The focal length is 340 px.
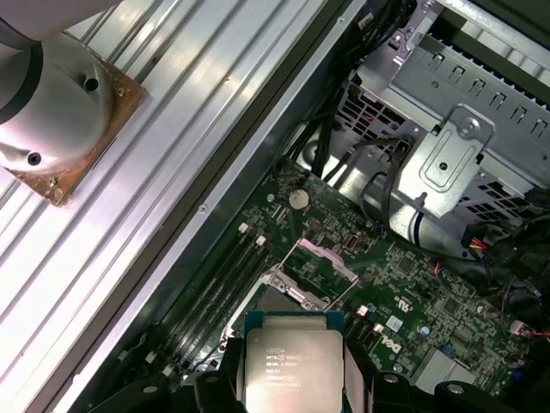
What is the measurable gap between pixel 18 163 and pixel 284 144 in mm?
265

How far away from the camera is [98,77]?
0.343 metres

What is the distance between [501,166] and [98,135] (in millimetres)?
371

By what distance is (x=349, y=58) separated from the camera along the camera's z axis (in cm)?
27.4

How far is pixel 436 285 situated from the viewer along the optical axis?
33.1 cm

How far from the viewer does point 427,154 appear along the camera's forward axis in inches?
10.25

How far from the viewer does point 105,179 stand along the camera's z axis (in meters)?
0.364

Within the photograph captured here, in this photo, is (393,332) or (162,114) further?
(162,114)

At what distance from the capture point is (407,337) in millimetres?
326

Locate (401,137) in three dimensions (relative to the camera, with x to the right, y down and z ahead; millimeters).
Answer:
(111, -64, 298)

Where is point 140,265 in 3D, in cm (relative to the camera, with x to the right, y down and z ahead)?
(-7.4, 3.0, 18.7)

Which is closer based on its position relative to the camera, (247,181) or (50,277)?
(247,181)

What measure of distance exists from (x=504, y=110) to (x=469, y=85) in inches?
1.31

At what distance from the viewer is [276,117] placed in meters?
0.196

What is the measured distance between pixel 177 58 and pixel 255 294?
0.269 metres

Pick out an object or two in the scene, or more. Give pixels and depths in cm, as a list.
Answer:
- metal drive cage (464, 164): 25.9 cm
- cpu cover (332, 259): 28.4 cm

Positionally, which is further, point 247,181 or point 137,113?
point 137,113

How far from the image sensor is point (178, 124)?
36.8cm
